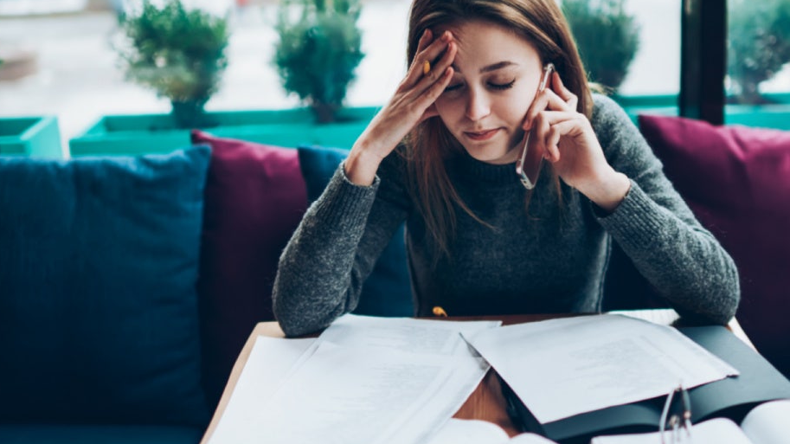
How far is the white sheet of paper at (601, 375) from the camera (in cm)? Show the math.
Endpoints: (466, 337), (736, 373)
Actual size ≈ 33.7 cm
Apparent size = √((736 - 466)² + (373 - 337)²) = 272 px
Focal length ≈ 810 px
Distance from the camera = focal length × actual size / apparent size = 810 × 33.7 / 272 = 100.4 cm
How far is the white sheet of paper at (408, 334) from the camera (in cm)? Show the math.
Endpoints: (336, 319), (499, 326)
Actual size ≈ 22.8 cm
Apparent size = √((499 - 336)² + (326 - 319)²) = 163 px
Distance from the camera = focal length × actual size / apparent size = 810 × 22.8 / 163 = 113.3 cm
